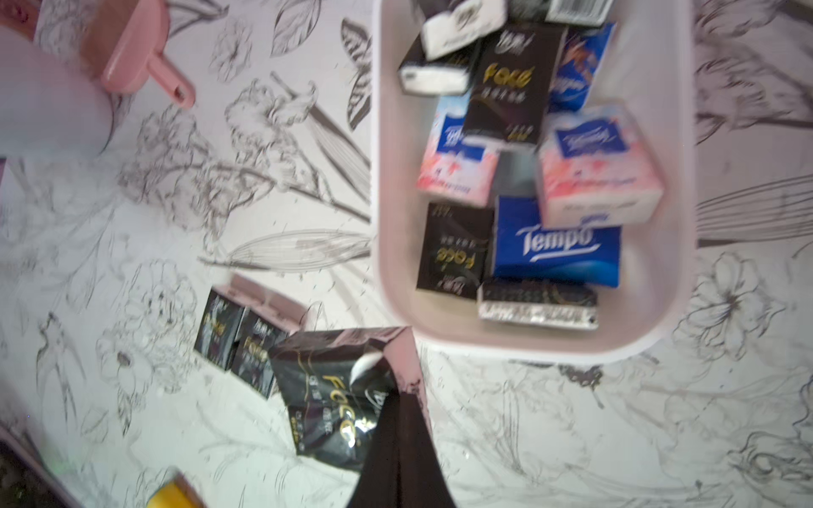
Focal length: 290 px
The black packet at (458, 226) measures 4.7 centimeters across.
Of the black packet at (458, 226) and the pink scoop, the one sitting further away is the pink scoop.
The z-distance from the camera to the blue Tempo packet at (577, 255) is 17.7 centimeters.
